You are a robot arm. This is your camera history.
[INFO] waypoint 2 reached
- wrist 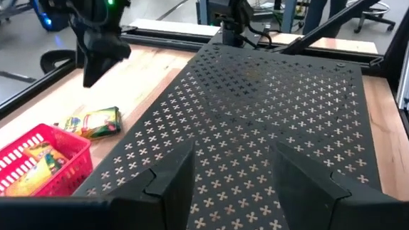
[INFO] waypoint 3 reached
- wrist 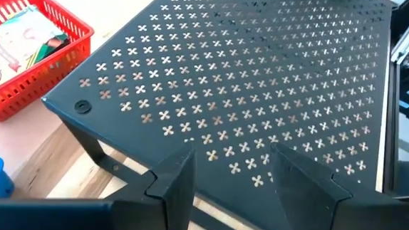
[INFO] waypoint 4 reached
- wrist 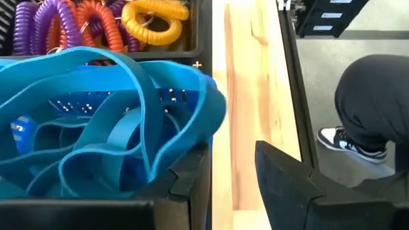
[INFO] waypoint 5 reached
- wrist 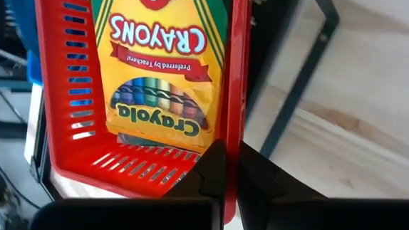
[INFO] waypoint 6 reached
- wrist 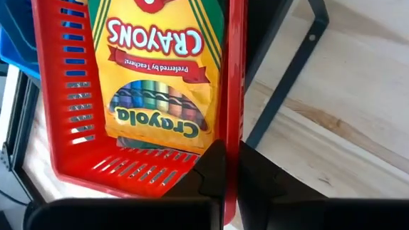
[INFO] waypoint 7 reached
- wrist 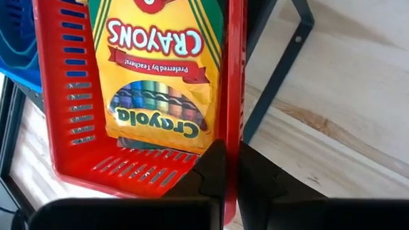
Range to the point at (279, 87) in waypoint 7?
26.5 cm
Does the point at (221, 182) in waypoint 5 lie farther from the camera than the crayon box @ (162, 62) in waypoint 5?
no
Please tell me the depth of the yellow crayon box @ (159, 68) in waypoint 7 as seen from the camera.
13.2 cm
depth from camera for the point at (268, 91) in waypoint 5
28.6 cm
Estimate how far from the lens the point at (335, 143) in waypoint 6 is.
23.9 cm
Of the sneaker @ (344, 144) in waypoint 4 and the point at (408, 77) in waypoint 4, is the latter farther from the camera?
no
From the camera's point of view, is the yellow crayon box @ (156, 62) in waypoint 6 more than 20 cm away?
no
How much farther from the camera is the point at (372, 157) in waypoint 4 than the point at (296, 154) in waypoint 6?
61.8 cm
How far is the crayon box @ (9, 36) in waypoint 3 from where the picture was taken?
26.4 cm
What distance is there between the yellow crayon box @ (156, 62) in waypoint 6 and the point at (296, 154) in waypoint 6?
20.1 cm
